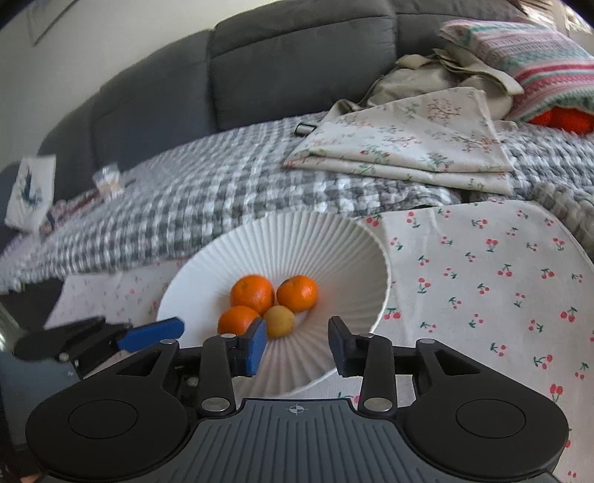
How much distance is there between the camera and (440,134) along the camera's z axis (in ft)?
1.14

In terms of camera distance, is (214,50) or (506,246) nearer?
(506,246)

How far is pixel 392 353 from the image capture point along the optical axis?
0.270ft

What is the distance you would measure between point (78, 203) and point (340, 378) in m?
1.08

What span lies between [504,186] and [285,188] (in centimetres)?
27.6

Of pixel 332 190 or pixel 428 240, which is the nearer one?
pixel 428 240

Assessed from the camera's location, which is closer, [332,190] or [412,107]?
[332,190]

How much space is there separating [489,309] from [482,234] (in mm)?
89

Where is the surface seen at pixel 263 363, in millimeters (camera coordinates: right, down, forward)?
(-25, 80, 196)

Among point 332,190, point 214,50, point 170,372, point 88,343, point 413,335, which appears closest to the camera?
point 170,372

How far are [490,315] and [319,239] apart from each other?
180mm

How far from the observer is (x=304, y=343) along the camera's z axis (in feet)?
0.68

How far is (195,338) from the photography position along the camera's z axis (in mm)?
226

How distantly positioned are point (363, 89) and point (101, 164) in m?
1.00

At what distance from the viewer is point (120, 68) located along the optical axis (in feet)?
2.73

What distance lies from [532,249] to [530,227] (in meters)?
0.03

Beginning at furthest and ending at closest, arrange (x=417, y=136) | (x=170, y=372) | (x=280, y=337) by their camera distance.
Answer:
(x=417, y=136) → (x=280, y=337) → (x=170, y=372)

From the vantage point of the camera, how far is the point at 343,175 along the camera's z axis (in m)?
0.34

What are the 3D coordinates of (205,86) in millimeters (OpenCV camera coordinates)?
(-297, -550, 739)

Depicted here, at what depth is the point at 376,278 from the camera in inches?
8.20

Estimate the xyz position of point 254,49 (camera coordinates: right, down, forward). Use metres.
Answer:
(-0.129, -0.618, 0.649)

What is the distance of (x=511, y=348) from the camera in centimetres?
15.4

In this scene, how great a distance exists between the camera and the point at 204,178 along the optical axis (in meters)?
0.42
